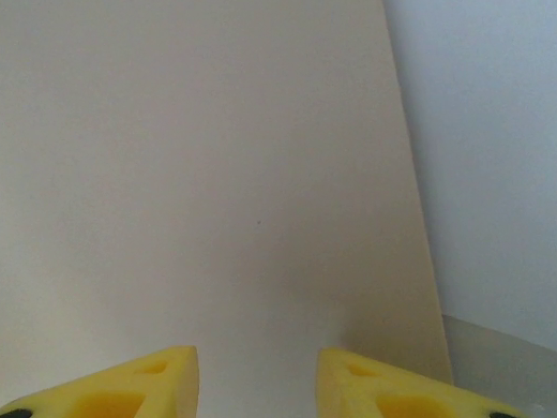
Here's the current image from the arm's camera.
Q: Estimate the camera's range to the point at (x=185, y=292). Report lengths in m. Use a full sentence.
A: Looking through the camera, the point at (x=185, y=292) is about 0.120 m away.
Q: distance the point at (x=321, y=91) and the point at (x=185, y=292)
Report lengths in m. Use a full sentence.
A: Going straight from the point at (x=321, y=91) to the point at (x=185, y=292) covers 0.067 m.
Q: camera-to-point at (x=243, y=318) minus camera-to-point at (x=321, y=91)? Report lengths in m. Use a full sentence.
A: The distance from the camera to the point at (x=243, y=318) minus the distance to the point at (x=321, y=91) comes out to 0.021 m.
